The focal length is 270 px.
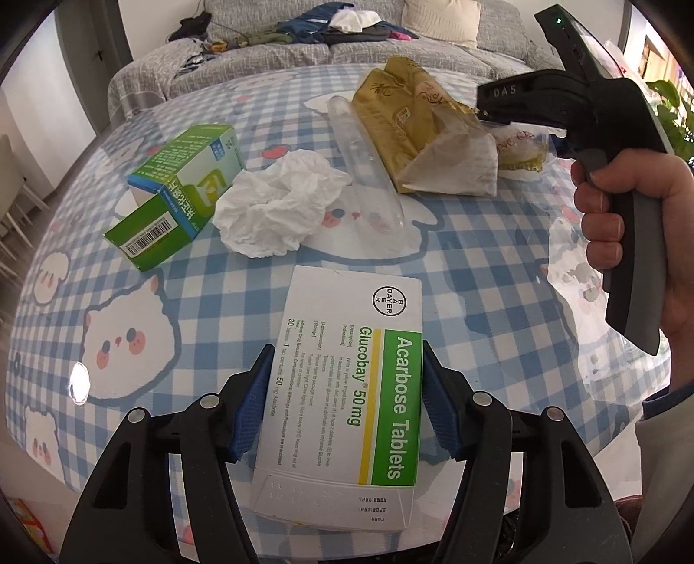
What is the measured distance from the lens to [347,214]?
0.172 m

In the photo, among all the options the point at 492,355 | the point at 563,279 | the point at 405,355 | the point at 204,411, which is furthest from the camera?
the point at 563,279

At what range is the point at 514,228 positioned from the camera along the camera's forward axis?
16.9 cm

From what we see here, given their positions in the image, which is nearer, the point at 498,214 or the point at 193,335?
the point at 193,335

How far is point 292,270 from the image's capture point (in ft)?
0.498

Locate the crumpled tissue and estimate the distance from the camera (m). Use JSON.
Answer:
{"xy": [278, 208], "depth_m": 0.128}

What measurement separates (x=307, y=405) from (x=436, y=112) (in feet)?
0.588

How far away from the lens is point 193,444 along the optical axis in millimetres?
53

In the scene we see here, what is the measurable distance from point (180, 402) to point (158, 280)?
0.278ft

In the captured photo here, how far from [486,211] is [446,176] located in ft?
0.147

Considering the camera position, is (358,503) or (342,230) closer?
(358,503)

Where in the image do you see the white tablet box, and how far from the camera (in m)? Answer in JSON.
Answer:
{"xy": [347, 391], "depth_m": 0.095}

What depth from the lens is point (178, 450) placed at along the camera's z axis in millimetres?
59

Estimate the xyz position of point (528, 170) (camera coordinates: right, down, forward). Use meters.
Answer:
(0.155, -0.096, 0.171)

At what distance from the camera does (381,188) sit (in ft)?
0.603

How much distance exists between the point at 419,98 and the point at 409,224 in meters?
0.094

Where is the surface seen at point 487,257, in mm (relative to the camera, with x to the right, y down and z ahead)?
(93, -18, 155)

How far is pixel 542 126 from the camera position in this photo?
0.505 ft

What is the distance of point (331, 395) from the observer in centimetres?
9.4
